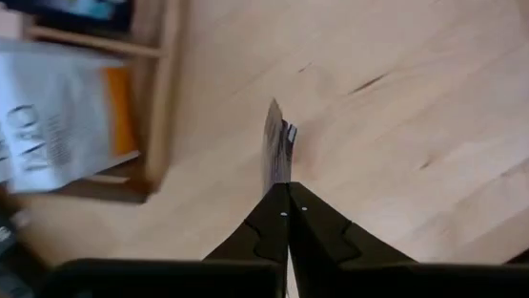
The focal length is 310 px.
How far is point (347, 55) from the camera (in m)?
0.22
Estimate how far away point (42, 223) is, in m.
0.24
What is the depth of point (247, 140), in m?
0.23
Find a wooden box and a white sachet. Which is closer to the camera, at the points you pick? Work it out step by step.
Wooden box: pixel (164, 80), depth ≈ 17.0 cm
White sachet: pixel (40, 110), depth ≈ 14.9 cm
Depths: 14.9 < 17.0
Closer to the camera: white sachet
